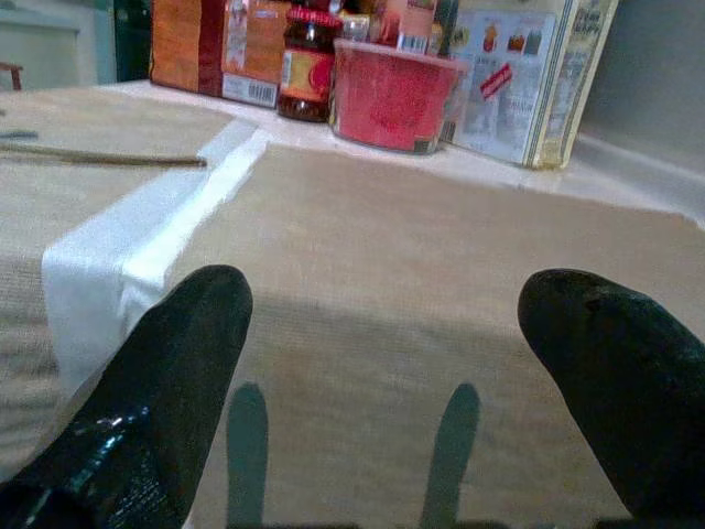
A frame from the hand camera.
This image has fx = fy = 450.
**Question:** Range to the spot at pixel (221,109) (centimeters)? Leave out the unit.
**Answer:** 45.7

**Question:** What is the depth value of the spot at pixel (185,304) (centimeters)? Leave out the unit.
**Answer:** 7.6

**Question:** Tell me the distance from the viewpoint to the spot at pixel (320,421). Give it in centimeters. Leave out the unit.
**Answer:** 16.3

**Question:** Estimate the camera's range to the spot at pixel (344,56). Give it in centimeters. Leave out the unit.
**Answer:** 39.3

**Question:** How far away from the viewer does the spot at pixel (173,170) sit (centimeters)? Leave out the unit.
**Answer:** 23.7

**Question:** Compare the depth of the spot at pixel (338,25) and the spot at pixel (333,403); which is closer to the camera?
**Answer:** spot at pixel (333,403)

